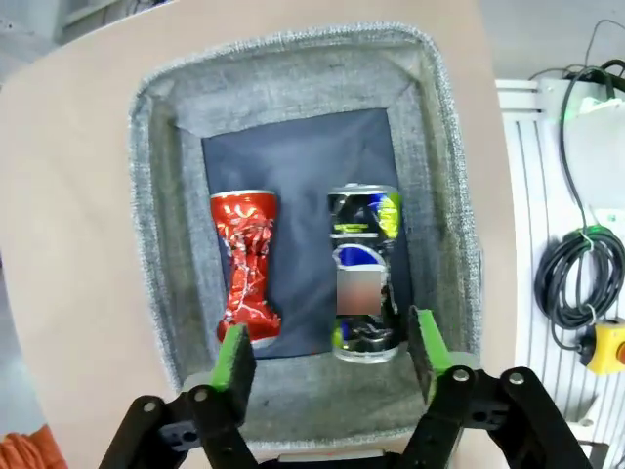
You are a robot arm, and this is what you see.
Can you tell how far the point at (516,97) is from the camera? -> 40.2 cm.
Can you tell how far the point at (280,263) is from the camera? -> 29.7 cm.
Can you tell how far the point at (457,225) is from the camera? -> 21.8 cm.
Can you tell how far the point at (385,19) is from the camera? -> 27.8 cm.
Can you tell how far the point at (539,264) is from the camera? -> 41.7 cm.
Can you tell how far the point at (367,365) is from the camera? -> 29.7 cm.
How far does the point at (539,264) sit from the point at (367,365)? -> 30.0 cm.
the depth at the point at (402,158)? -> 27.7 cm.
